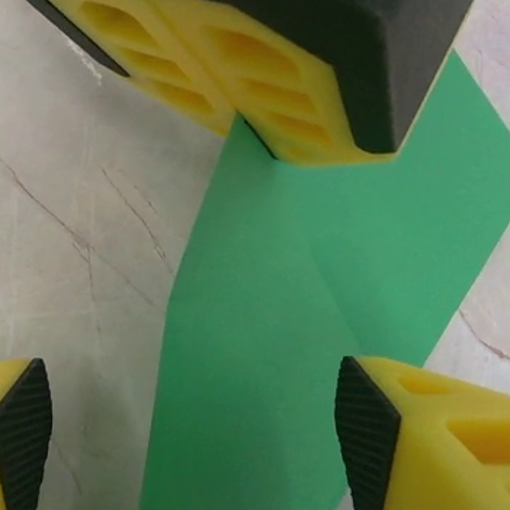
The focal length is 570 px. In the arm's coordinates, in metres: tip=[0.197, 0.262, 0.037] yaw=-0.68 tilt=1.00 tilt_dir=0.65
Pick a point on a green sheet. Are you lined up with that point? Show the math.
Green sheet: pixel (400, 239)
Going straight down, the gripper lands at: (144, 407)
Gap right in the picture ≈ 0.067 m
Gap up in the picture ≈ 0.043 m
Picture right, in the arm's axes = (cos(yaw), sin(yaw)) = (cos(-0.68), sin(-0.68)) = (0.778, -0.629)
Picture up, in the arm's axes = (-sin(yaw), cos(yaw)) = (0.629, 0.778)
Move = gap right × picture right + gap up × picture up = 0.067 × (0.778, -0.629) + 0.043 × (0.629, 0.778) = (0.079, -0.009) m
Target = tip + move = (0.197, 0.262) + (0.079, -0.009) = (0.276, 0.253) m
Length of the move = √(0.079² + (-0.009)²) = 0.080 m
Lined up (within 0.02 m)? 0.080 ≥ 0.02, so no
